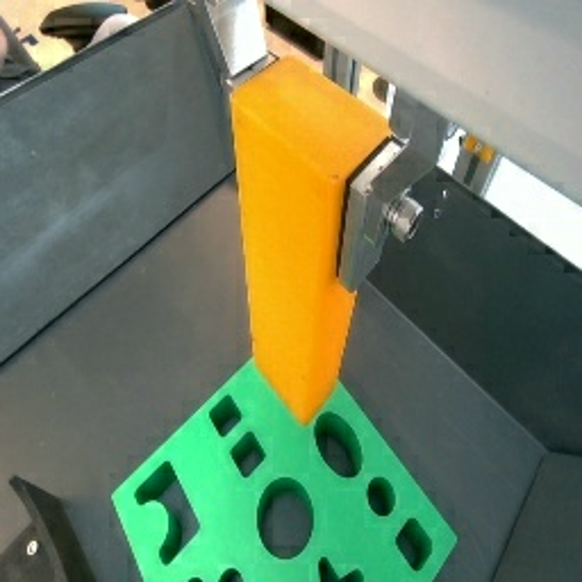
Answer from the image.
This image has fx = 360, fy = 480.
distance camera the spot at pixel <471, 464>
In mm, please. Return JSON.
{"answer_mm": 390}

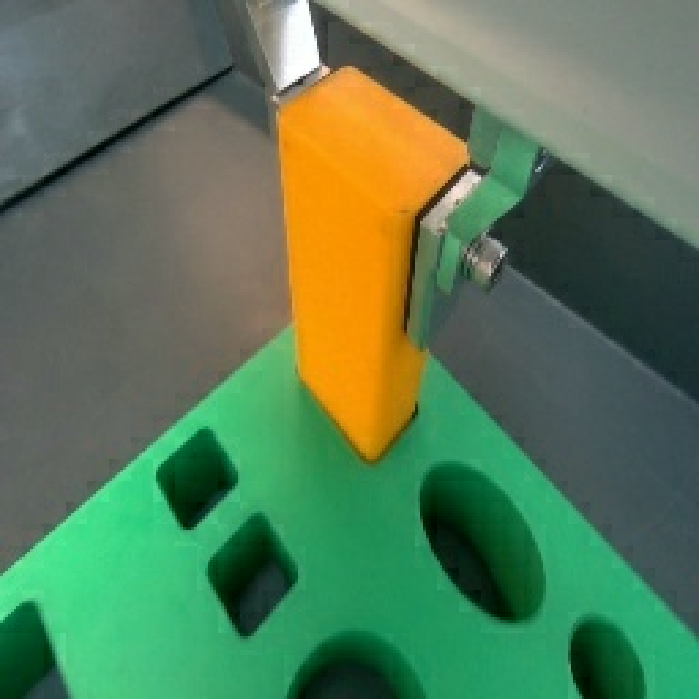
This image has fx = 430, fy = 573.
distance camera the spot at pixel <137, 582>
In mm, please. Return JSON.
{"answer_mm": 155}

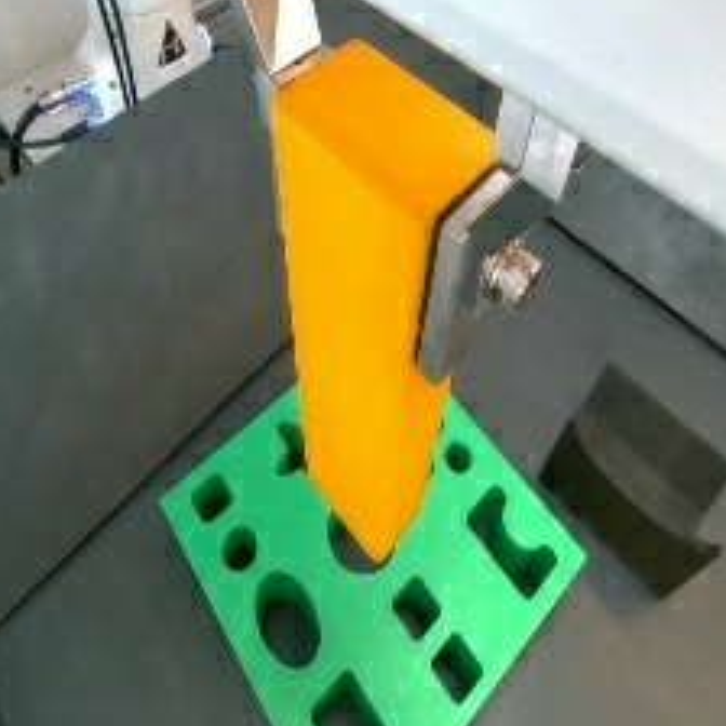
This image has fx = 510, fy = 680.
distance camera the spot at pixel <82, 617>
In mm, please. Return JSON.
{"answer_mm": 381}

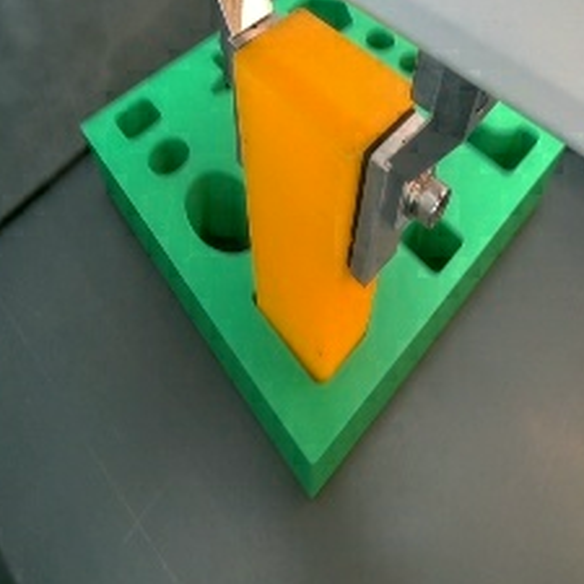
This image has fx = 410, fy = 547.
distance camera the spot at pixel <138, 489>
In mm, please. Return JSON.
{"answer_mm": 218}

